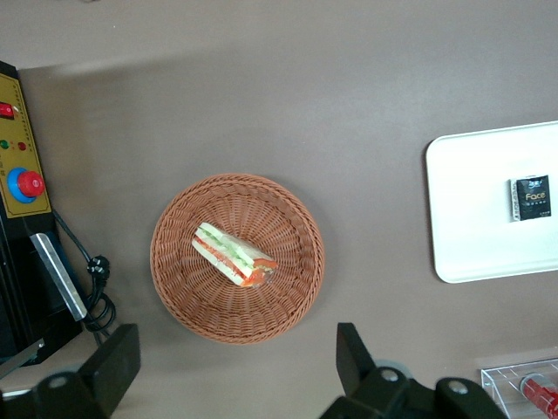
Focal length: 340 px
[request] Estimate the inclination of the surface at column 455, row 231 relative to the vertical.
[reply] 89 deg
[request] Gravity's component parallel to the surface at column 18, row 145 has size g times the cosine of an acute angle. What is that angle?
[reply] 2 deg
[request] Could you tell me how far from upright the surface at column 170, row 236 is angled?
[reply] 34 deg
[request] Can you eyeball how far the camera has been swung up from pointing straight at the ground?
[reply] 6 deg
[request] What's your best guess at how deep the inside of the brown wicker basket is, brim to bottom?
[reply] 53 mm
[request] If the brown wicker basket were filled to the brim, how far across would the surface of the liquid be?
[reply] 265 mm
